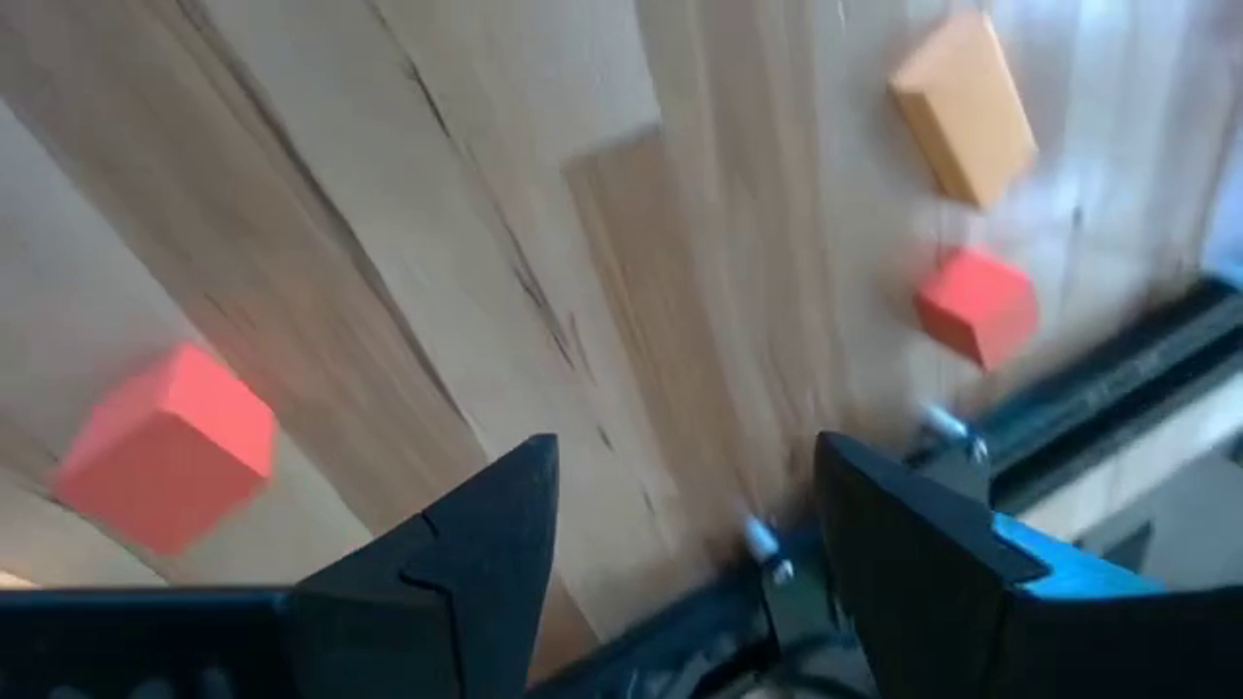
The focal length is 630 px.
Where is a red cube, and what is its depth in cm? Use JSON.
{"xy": [167, 447], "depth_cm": 13.9}
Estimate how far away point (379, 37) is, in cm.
14.2
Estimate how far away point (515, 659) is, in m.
0.081
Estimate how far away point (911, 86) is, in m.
0.197
